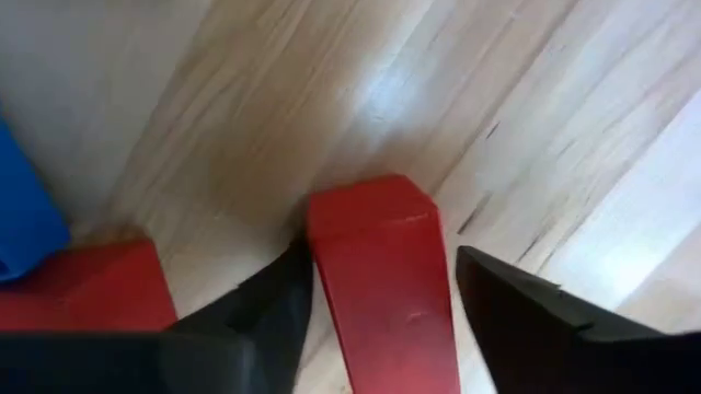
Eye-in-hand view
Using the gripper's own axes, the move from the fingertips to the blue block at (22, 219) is 8.6 cm left, 2.4 cm up and 2.2 cm back.
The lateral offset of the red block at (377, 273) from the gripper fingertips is 0.6 cm left.
